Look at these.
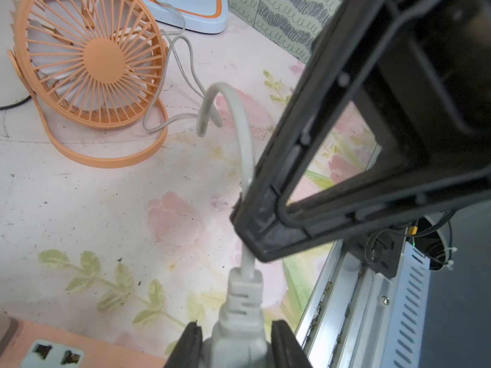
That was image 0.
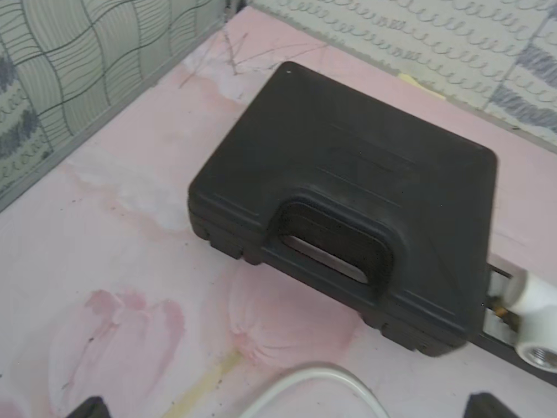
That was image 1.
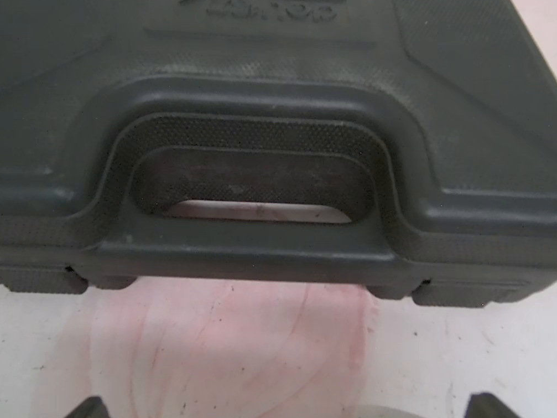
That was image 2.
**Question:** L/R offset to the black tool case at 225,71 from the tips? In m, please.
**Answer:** 0.022 m left.

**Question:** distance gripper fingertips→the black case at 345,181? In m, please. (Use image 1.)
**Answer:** 0.219 m.

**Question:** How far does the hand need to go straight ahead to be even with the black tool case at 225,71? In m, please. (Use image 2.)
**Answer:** 0.070 m.

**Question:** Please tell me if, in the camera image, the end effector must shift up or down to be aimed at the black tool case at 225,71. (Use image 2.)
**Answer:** Up.

